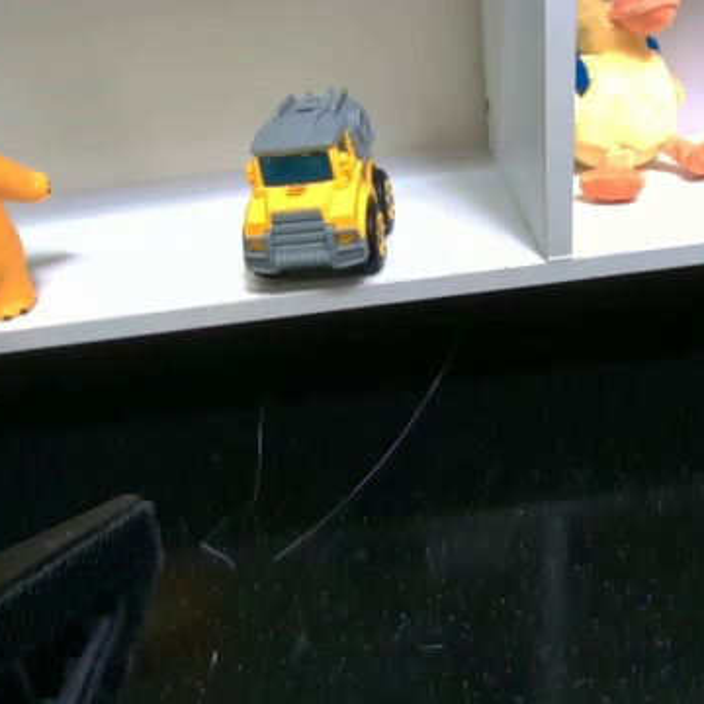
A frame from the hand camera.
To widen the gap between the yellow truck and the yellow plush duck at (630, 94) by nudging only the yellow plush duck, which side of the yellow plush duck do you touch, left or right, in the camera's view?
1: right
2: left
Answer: 2
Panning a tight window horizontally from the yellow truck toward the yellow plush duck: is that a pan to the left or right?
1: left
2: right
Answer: 2
